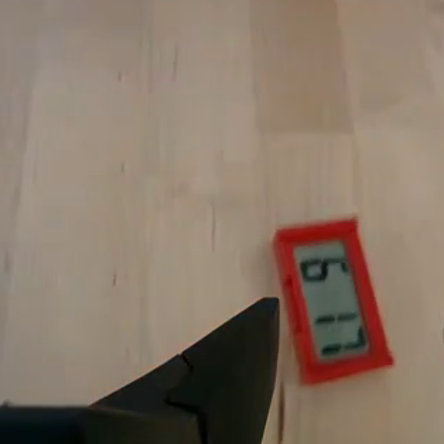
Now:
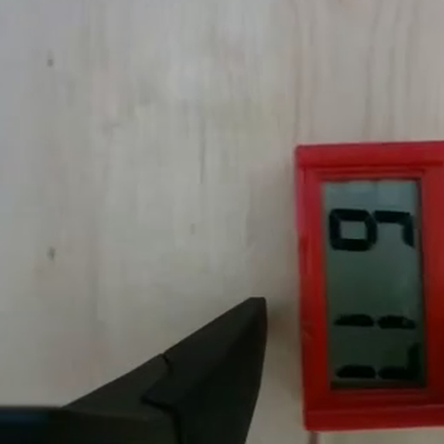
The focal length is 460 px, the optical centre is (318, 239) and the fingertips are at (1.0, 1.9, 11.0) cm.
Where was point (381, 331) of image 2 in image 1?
[340, 323]
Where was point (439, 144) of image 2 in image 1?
[351, 221]
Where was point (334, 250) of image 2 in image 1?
[305, 282]
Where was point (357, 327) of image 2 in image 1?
[327, 322]
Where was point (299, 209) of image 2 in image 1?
[282, 262]
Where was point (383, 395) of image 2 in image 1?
[347, 358]
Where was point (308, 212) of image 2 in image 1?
[289, 263]
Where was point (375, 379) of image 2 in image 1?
[341, 350]
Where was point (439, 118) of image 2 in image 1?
[347, 208]
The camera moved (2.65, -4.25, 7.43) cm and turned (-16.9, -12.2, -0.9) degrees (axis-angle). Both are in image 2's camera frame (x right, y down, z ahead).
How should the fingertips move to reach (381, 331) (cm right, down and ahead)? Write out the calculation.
Match in image 1: (340, 323)
Lens distortion: small
With the camera's turn undone = (340, 323) rotated by (16.9, 12.2, 0.9) degrees = (440, 187)
Shift in y = 187 − 331 = -144 px
Pixels from centre = 187 − 239 = -52 px
Depth = (focal length × move down − pixels from centre × move ahead) ÷ shift = (460 × (-4.25) − (-52) × 7.43) ÷ (-144) = (-1955 − (-386.36)) ÷ (-144) = -1568.64 ÷ (-144) = 10.9 cm
Right of the camera = (x − centre x) × depth ÷ focal length = (381 − 318) × 10.9 ÷ 460 = 1.5 cm
Down from the camera = (y − centre y) × depth ÷ focal length = (331 − 239) × 10.9 ÷ 460 = 2.2 cm
From the fingertips = (right, down, depth) − fingertips = (1.5, 2.2, 10.9) − (1.0, 1.9, 11.0) = (0.5, 0.3, -0.1) cm
Would closing now pinch that exact spot? yes
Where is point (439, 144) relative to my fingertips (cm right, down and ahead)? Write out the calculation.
Match in image 1: (351, 221)
Lens distortion: small
With the camera's turn undone = (351, 221) rotated by (16.9, 12.2, 0.9) degrees = (460, 76)
Shift in y = 76 − 144 = -68 px
Pixels from centre = 76 − 239 = -163 px
Depth = (focal length × move down − pixels from centre × move ahead) ÷ shift = (460 × (-4.25) − (-163) × 7.43) ÷ (-68) = (-1955 − (-1211.09)) ÷ (-68) = -743.91 ÷ (-68) = 10.9 cm
Right of the camera = (x − centre x) × depth ÷ focal length = (439 − 318) × 10.9 ÷ 460 = 2.9 cm
Down from the camera = (y − centre y) × depth ÷ focal length = (144 − 239) × 10.9 ÷ 460 = -2.3 cm
From the fingertips = (right, down, depth) − fingertips = (2.9, -2.3, 10.9) − (1.0, 1.9, 11.0) = (1.9, -4.2, -0.1) cm
Would closing now pinch that exact spot? no
